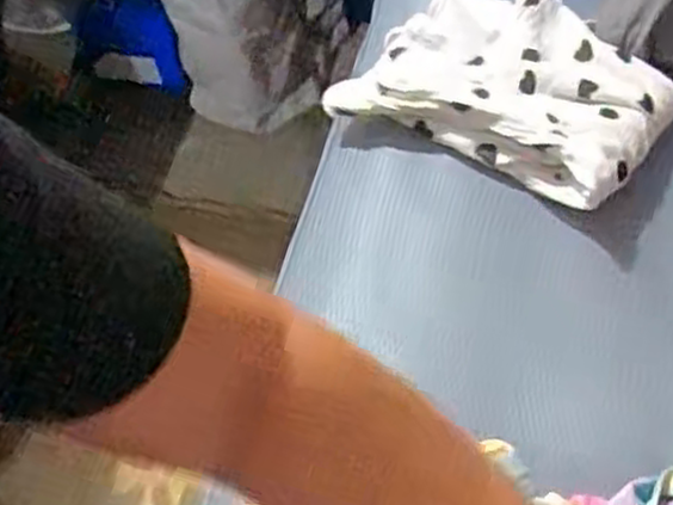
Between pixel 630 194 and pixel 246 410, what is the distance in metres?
0.54

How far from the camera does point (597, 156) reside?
0.77m

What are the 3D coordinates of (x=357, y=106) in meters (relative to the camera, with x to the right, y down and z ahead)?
(0.024, -0.145, 0.872)

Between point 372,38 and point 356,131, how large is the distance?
0.32 metres

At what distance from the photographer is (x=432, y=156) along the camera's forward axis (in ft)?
2.85

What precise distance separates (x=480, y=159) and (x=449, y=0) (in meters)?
0.20

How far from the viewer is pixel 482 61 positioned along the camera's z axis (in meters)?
0.86

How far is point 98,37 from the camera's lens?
1.39 metres

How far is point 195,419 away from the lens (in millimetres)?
354

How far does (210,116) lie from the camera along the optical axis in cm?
142.9

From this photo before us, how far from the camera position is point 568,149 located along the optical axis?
768mm

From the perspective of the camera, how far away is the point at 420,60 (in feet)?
2.88

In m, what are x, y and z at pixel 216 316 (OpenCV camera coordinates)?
(-0.043, 0.023, 0.346)

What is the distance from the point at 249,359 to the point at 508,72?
0.55 meters

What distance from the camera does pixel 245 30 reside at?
1205 mm

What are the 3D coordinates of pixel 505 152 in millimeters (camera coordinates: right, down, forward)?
(162, -96, 818)

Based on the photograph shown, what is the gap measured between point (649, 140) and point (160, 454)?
0.58 meters
